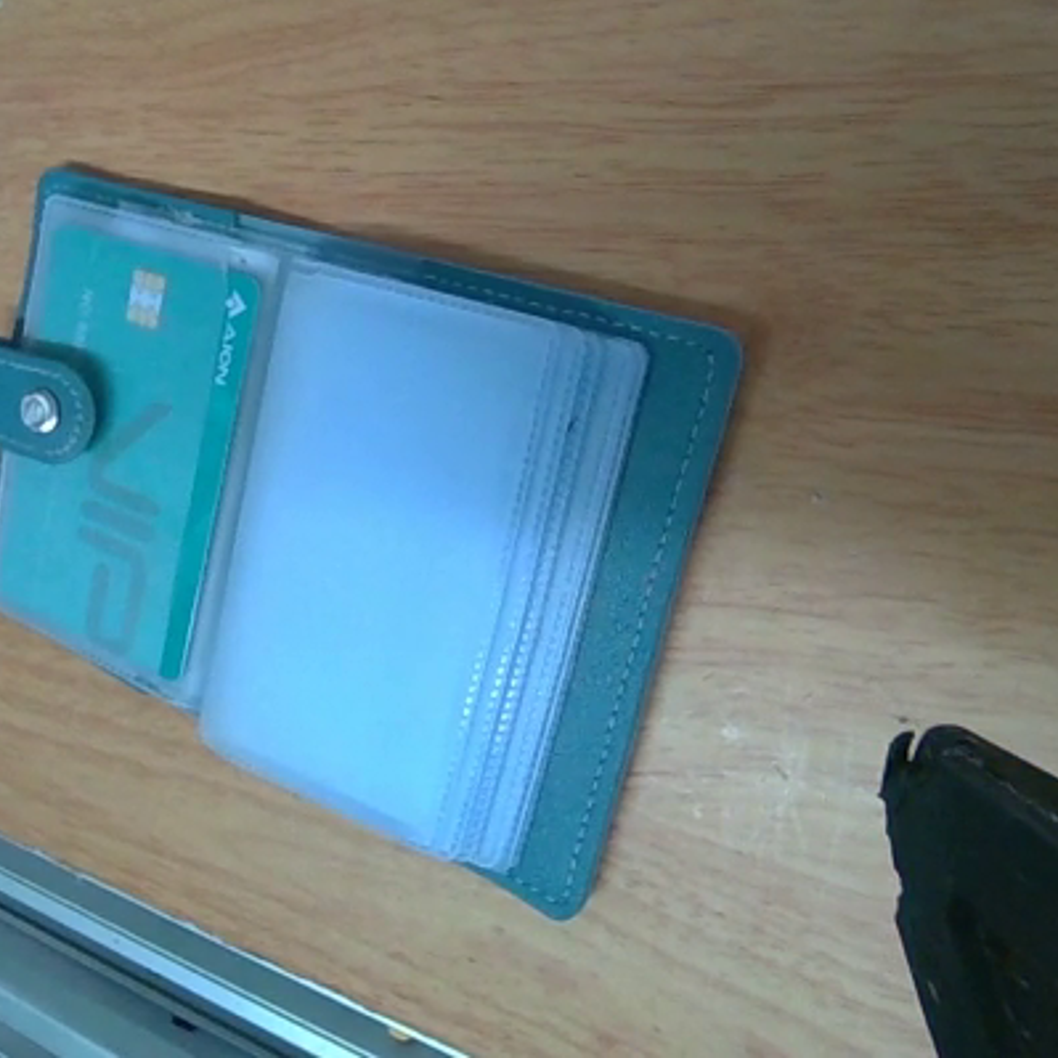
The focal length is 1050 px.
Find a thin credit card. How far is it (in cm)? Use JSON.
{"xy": [102, 566], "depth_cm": 21.8}
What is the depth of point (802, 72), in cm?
15.7
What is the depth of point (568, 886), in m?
0.175
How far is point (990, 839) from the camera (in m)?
0.078
